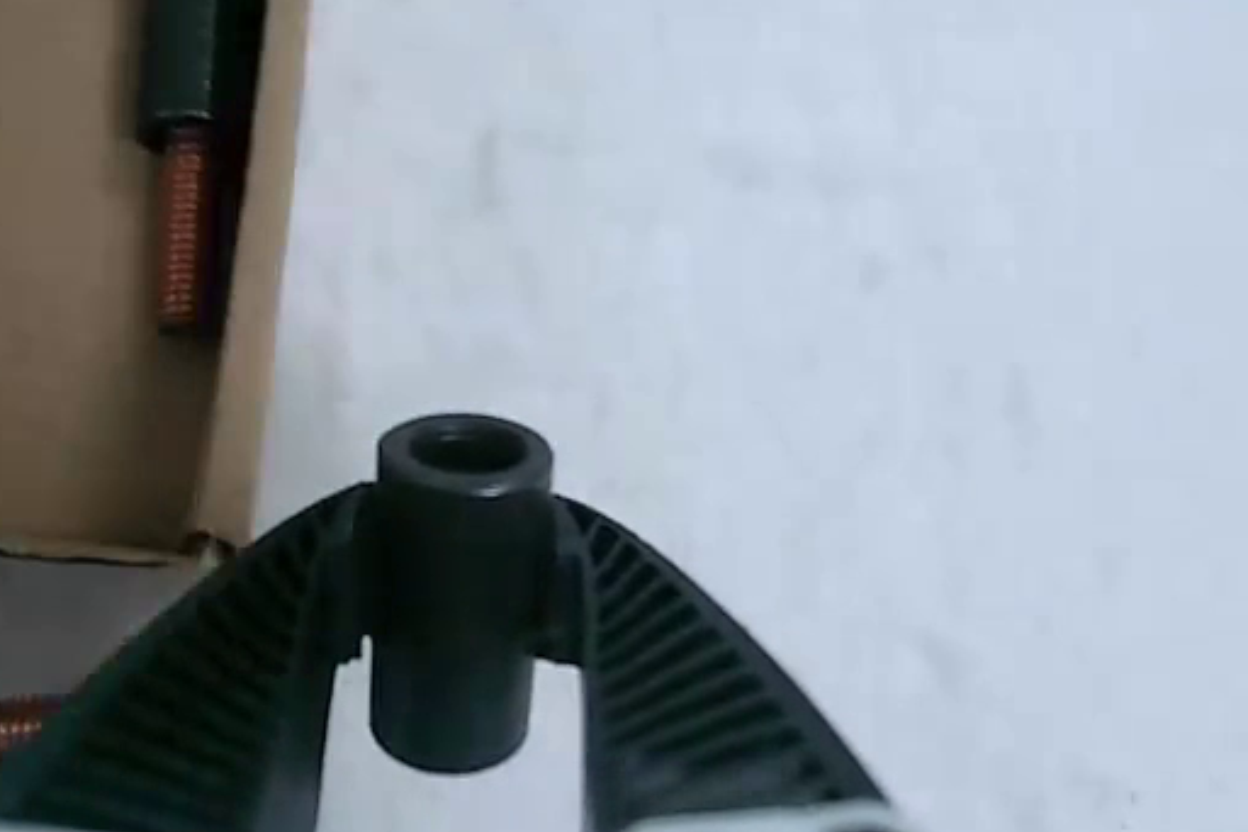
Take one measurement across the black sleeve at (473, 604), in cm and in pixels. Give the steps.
Real size ~ 4.2 cm
Endpoints: (473, 414), (473, 772)
Size in pixels = 772 - 414 = 358 px
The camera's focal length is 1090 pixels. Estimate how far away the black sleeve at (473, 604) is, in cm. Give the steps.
Depth = focal length * real size / size in pixels = 1090 * 4.2 / 358 = 12.8 cm
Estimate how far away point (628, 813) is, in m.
0.09
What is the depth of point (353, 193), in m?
0.19
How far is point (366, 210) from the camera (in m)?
0.18
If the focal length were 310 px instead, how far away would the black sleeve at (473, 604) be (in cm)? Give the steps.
Depth = focal length * real size / size in pixels = 310 * 4.2 / 358 = 3.6 cm
